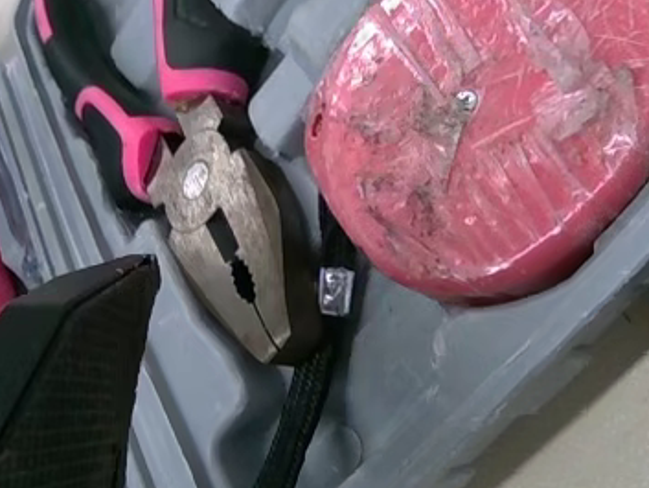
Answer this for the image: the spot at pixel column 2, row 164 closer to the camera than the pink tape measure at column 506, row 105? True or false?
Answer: false
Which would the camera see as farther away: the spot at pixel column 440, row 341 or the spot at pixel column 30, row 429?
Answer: the spot at pixel column 440, row 341
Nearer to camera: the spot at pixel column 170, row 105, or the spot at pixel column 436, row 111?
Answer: the spot at pixel column 436, row 111
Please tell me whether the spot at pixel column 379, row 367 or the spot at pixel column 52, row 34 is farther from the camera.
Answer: the spot at pixel column 52, row 34
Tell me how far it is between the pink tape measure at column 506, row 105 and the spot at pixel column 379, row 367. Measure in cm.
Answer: around 4.9 cm
